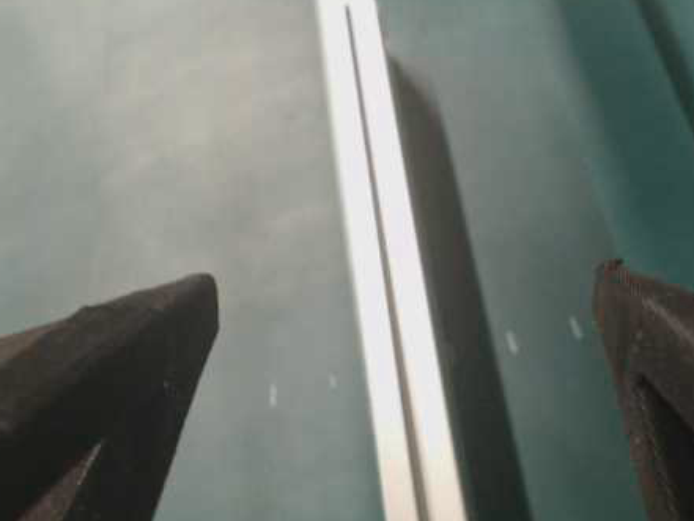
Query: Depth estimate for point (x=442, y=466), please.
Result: 38.1 cm.
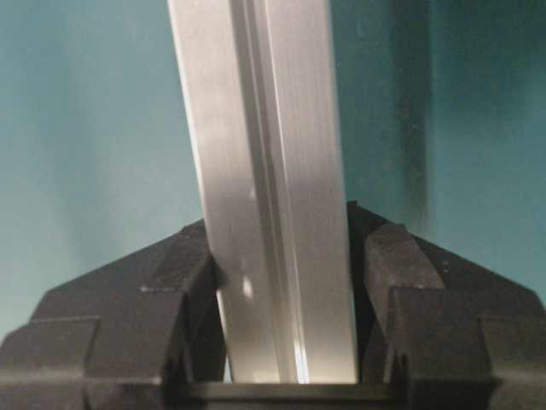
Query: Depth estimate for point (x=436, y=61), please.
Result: 17.0 cm.
